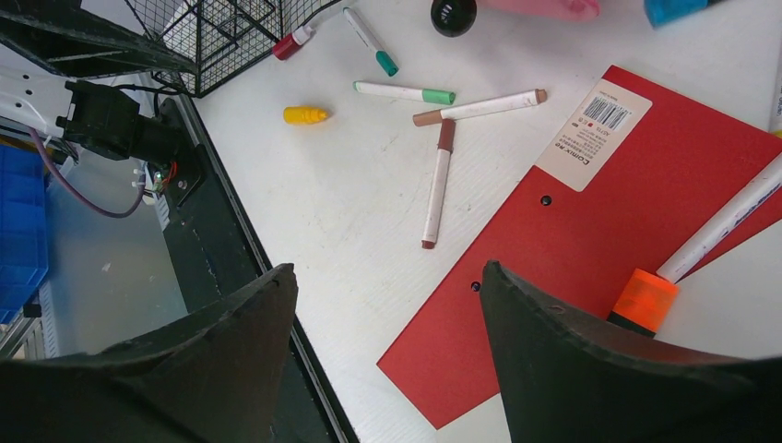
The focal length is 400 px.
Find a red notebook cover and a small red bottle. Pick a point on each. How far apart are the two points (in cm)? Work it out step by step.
Red notebook cover: pixel (610, 230), depth ≈ 27.8 cm
Small red bottle: pixel (294, 41), depth ≈ 49.7 cm
Gap in the image plane ≈ 36.2 cm
Depth gap = 49.7 - 27.8 = 21.9 cm
Total distance = sqrt(gap in the image plane^2 + depth gap^2) = sqrt(36.2^2 + 21.9^2) = 42.3 cm
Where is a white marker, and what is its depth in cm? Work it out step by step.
Position in the image: (449, 125)
Edge pixels: (428, 248), (449, 120)
Size in the image = sqrt((449 - 428)^2 + (248 - 120)^2) = 130 px
Actual size ≈ 12.2 cm
Distance from the camera = focal length * actual size / size in the image = 400 * 12.2 / 130 = 37.5 cm
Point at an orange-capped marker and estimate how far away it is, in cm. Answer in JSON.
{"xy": [647, 297], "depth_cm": 24.9}
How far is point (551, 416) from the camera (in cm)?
8.4
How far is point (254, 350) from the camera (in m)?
0.104
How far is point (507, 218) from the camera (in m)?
0.314
